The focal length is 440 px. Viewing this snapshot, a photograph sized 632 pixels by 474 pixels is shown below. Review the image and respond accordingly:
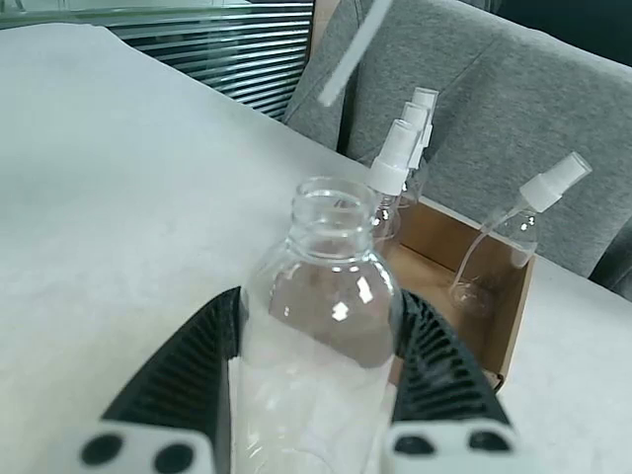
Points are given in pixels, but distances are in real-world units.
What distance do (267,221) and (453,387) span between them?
13.12 inches

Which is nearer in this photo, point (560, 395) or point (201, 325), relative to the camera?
point (201, 325)

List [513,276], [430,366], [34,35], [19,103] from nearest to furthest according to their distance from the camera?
[430,366]
[513,276]
[19,103]
[34,35]

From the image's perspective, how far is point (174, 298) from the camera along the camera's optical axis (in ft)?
1.043

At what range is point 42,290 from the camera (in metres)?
0.298

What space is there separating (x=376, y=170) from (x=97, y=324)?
20.3 centimetres

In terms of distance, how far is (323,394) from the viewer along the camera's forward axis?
0.413ft

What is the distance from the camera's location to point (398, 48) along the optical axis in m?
0.470

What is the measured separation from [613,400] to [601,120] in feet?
0.732

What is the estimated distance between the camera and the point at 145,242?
1.166 feet

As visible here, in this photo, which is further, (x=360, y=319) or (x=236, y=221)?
(x=236, y=221)

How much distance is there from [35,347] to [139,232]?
12.2 centimetres

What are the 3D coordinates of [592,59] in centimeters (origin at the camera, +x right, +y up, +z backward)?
(21.8, 14.5, -36.3)

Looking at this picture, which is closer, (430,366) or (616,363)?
(430,366)

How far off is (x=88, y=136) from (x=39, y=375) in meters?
0.284

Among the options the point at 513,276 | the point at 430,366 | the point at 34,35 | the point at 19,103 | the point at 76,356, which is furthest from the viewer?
the point at 34,35

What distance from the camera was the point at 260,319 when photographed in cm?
11.9

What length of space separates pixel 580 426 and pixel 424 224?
0.186 meters

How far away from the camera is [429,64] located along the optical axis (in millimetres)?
455

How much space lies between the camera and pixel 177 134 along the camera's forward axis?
1.638ft

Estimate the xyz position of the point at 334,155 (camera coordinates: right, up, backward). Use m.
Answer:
(0.011, 0.101, -0.546)

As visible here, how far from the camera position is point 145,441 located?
7.1cm

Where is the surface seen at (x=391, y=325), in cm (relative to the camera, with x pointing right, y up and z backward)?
(1.8, -2.4, -12.2)
